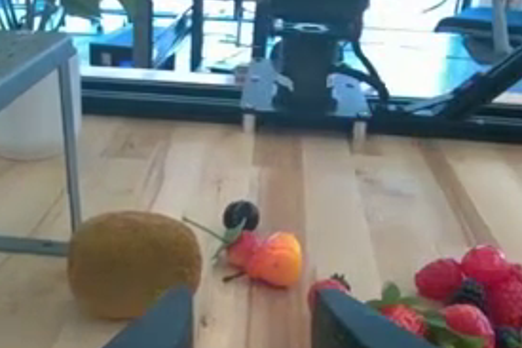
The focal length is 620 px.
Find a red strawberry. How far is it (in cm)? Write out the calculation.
Pixel: (437, 278)
Opposite edges: (414, 280), (462, 280)
Size in pixels = 462 - 414 = 48 px
Real size ≈ 2.6 cm
Depth = focal length · real size / size in pixels = 620 · 2.6 / 48 = 33.6 cm
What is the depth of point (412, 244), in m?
0.42
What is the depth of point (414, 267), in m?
0.39
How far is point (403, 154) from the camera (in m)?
0.56
